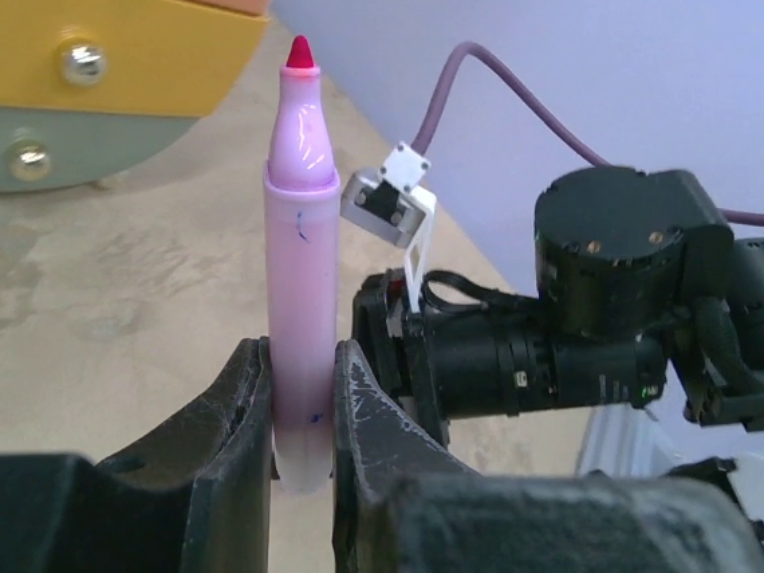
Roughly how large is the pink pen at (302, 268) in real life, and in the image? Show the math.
Actual size ≈ 9.6 cm
Opposite edges: (302, 36), (302, 491)
Apparent size = 491 - 36 = 455 px
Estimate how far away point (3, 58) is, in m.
0.264
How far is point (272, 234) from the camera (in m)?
0.109
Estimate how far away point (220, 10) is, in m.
0.320
